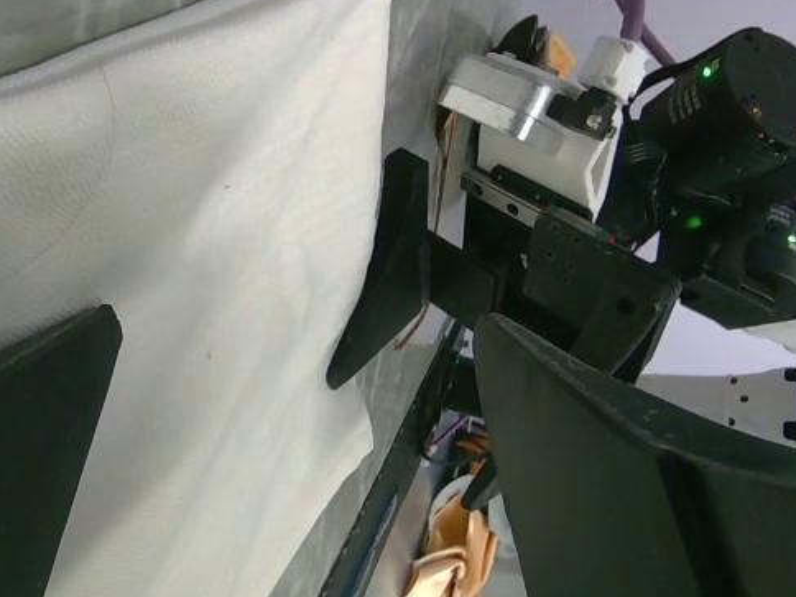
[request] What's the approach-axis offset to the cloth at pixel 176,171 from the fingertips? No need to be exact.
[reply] roughly 4 cm
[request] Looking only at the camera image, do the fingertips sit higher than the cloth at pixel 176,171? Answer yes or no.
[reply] no
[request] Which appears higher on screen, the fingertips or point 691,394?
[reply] the fingertips
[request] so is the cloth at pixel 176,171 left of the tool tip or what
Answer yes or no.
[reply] yes
